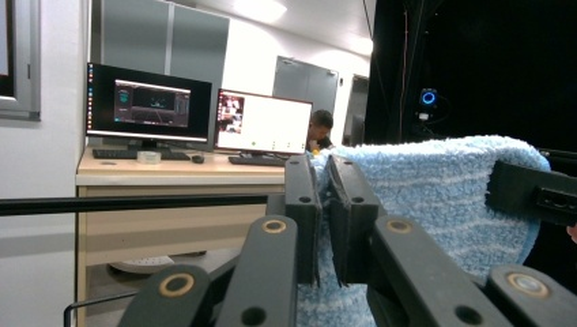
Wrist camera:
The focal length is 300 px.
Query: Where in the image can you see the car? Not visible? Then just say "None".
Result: None
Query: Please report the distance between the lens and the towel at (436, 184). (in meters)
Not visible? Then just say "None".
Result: 0.130 meters
